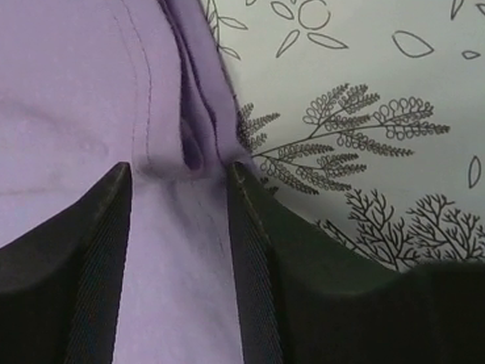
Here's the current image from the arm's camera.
1. Is the gripper lined up with the limp lavender t-shirt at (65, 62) to within 20 millimeters?
No.
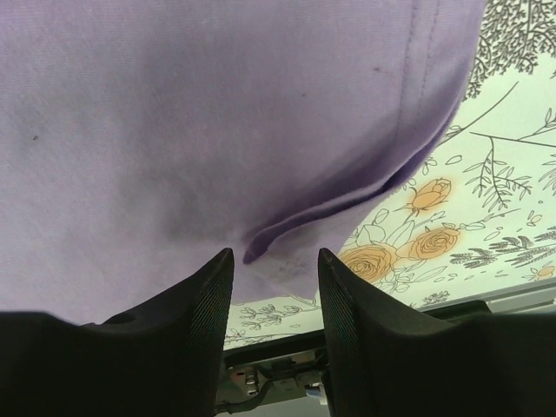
2. Is the gripper lined up with the cloth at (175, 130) to within 39 millimeters?
No.
